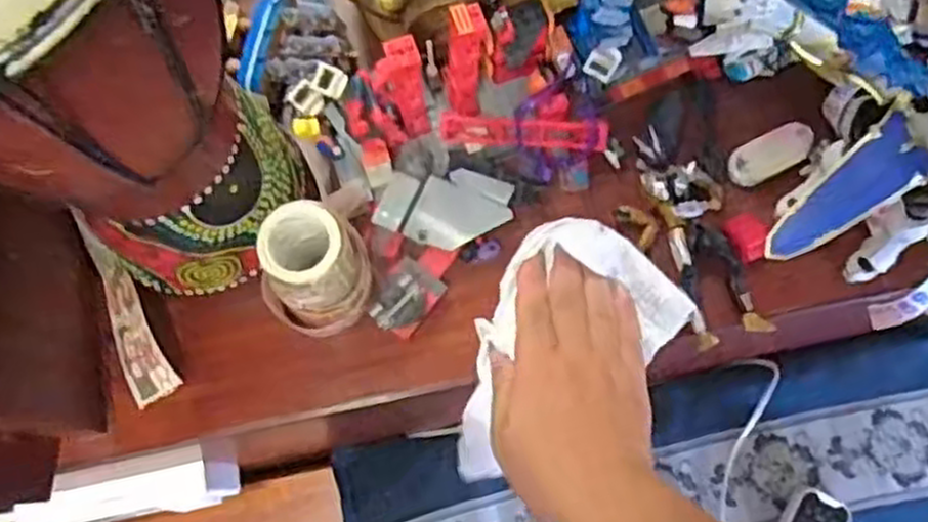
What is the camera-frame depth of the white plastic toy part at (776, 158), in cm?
50.2
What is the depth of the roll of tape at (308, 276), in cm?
44.4
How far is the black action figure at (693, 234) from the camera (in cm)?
48.0
